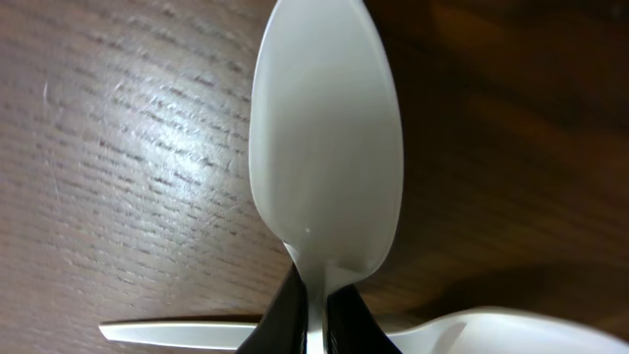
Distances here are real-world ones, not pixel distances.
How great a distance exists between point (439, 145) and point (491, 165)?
15 millimetres

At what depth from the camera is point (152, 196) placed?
0.276 feet

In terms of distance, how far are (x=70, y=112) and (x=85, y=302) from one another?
70 millimetres

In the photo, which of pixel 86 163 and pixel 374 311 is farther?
pixel 374 311

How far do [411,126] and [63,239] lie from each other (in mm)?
102

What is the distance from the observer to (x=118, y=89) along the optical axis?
7.0 cm

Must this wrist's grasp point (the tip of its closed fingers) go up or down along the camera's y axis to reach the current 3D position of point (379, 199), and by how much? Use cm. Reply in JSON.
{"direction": "up", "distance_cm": 2.9}

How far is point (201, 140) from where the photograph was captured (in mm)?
75

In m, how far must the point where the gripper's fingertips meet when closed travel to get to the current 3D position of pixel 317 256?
0.016

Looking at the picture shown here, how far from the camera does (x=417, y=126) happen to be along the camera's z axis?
72mm

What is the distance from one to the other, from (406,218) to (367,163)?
0.075ft

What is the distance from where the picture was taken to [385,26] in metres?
0.061

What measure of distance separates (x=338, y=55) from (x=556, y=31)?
4.3 centimetres

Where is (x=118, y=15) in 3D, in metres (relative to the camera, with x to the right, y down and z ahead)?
(-0.038, -0.032, 0.062)

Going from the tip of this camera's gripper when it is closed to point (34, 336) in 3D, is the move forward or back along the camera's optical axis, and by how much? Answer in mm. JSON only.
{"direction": "forward", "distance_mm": 23}

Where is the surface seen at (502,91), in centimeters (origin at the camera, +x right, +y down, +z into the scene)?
(4.1, -1.8, 6.8)

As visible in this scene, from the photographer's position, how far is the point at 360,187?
0.249ft

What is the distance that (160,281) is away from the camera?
101mm

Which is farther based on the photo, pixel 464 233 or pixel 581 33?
pixel 464 233

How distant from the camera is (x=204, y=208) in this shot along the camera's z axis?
0.282 feet

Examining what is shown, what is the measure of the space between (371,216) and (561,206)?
5.1 cm

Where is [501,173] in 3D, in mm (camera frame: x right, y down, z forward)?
(47, 0, 78)

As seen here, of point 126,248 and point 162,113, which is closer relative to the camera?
point 162,113

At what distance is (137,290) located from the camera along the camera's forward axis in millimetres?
103

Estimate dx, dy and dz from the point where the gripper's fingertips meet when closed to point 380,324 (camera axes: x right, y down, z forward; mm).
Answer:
(24, 16, 13)
